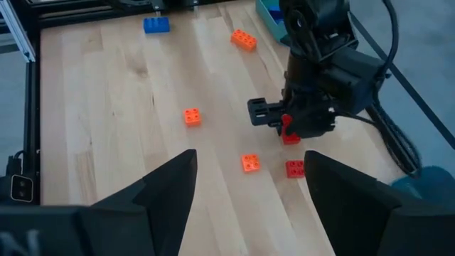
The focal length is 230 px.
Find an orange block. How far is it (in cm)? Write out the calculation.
Pixel: (242, 39)
Edge pixels: (232, 33), (255, 47)
Size in the image = sqrt((255 - 232)^2 + (47 - 33)^2) = 27 px
Real size ≈ 7.0 cm
Distance from the camera = focal length * real size / size in the image = 230 * 7.0 / 27 = 59.6 cm
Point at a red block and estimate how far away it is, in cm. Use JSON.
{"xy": [294, 166], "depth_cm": 46.1}
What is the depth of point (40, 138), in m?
0.460
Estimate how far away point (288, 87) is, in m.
0.383
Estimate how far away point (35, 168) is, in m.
0.428
